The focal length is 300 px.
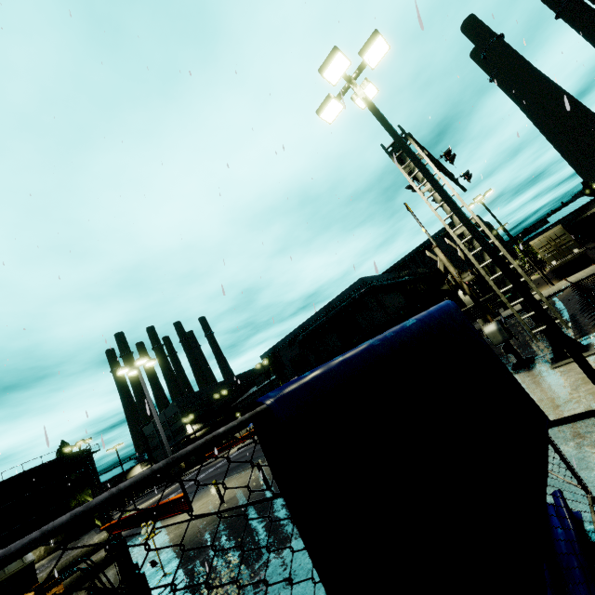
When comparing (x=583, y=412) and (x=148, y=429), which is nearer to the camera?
(x=583, y=412)

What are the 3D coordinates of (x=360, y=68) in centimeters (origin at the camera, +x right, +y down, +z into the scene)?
(177, -646, 838)

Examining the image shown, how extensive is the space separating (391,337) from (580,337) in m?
12.3

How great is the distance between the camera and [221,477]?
27781 millimetres

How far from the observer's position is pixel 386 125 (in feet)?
26.6

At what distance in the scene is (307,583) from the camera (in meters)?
5.68

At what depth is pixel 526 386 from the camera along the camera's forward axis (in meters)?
8.41

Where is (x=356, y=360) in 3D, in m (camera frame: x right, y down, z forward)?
(0.41, 0.43, 2.05)

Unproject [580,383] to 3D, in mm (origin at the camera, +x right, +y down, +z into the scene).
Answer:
(6546, 1988, 6879)

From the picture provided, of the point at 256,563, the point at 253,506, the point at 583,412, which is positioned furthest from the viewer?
the point at 253,506

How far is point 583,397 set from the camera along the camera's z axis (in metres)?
6.25

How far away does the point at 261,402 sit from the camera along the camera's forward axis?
1558 millimetres

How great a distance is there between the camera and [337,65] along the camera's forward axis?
25.8ft

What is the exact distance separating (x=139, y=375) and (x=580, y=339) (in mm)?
22748

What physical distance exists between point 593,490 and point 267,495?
36.9ft

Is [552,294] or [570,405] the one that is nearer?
[570,405]

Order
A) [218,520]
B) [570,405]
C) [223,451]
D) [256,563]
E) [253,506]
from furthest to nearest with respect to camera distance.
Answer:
[223,451], [218,520], [253,506], [256,563], [570,405]

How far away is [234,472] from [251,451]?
31.7 feet

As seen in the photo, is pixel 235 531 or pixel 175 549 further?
pixel 175 549

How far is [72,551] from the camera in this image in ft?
55.8

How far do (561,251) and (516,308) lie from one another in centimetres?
690

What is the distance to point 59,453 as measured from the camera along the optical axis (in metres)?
59.8

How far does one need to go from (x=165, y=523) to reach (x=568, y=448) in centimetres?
2246
